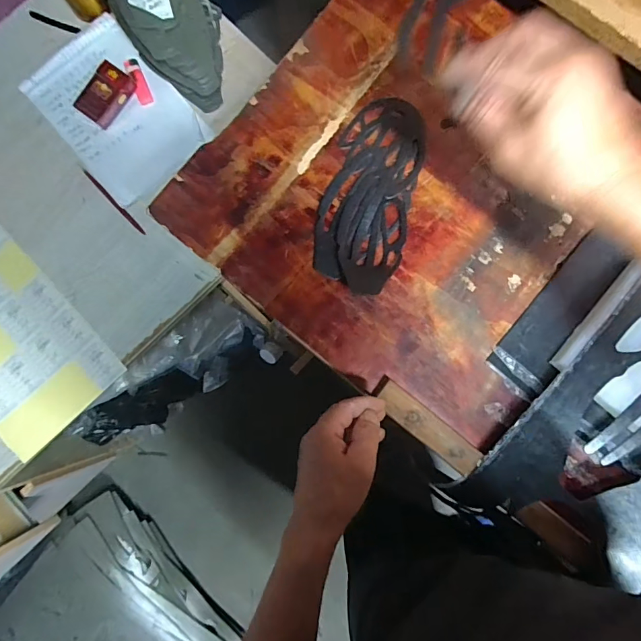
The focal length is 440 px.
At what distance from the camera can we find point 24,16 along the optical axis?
0.723m

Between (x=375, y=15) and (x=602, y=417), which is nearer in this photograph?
(x=602, y=417)

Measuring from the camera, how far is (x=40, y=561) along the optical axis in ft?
3.776

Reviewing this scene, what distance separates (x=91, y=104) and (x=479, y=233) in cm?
60.1

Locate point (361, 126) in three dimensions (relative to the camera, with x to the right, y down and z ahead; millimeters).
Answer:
(53, -249, 559)

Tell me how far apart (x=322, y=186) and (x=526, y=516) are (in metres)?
0.450

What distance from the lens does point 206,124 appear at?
701 mm

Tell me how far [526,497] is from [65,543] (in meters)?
1.201

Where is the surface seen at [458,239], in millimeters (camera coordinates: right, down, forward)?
(173, -102, 547)

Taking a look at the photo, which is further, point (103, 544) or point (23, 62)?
point (103, 544)

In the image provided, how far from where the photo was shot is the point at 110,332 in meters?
0.668

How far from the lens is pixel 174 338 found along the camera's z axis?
1.020m

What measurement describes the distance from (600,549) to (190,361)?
89.6cm

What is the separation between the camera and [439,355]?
0.531 meters

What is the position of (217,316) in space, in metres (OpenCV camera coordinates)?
(-0.263, -0.009, 1.116)

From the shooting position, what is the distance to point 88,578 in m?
1.143

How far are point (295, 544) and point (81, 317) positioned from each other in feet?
1.615

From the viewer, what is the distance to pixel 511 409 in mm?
521

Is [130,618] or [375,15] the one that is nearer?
[375,15]

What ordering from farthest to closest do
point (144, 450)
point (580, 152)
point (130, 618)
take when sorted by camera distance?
point (144, 450) > point (130, 618) > point (580, 152)

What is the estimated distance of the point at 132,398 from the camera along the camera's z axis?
106.6cm

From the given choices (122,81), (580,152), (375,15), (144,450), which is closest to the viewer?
(580,152)

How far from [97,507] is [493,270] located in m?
1.213
